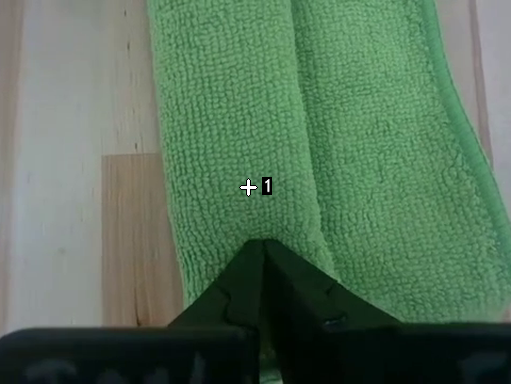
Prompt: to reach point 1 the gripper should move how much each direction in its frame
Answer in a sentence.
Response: To touch point 1, the robot must shift its gripper 5mm to the left, 22mm up and 1mm back.

